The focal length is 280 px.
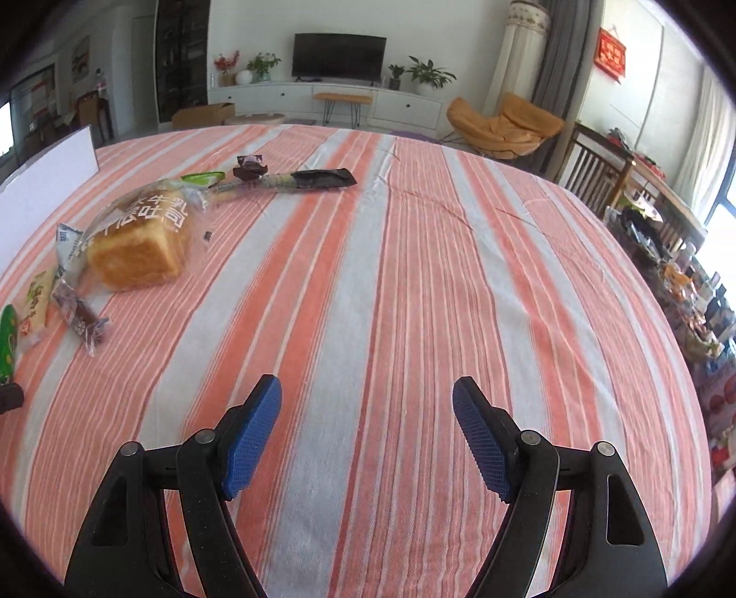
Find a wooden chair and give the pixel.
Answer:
(593,169)

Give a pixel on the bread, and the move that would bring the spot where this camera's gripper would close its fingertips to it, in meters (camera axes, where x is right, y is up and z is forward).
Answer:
(142, 243), offset (-0.143, 0.076, 0.009)

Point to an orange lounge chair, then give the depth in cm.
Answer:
[501, 123], 156.9 cm

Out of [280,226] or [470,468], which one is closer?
[470,468]

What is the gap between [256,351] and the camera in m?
0.141

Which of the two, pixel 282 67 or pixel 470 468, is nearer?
pixel 470 468

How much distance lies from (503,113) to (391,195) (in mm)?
2245

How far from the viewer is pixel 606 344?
17.5 cm

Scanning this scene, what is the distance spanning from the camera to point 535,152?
1.731m

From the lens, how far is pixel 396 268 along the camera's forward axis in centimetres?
19.7

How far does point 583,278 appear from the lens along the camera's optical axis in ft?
0.760

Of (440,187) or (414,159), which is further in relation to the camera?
(414,159)

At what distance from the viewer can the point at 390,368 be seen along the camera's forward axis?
145mm

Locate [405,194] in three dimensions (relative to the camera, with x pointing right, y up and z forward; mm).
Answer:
(43, 115, 276)

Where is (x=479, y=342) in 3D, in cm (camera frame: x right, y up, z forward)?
(7.0, -2.2, 16.2)

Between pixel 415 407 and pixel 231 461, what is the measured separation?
9.3cm

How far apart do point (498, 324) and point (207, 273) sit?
0.200 metres

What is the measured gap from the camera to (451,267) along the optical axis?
206 millimetres

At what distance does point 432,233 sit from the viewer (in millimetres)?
234

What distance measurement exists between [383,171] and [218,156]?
0.232m
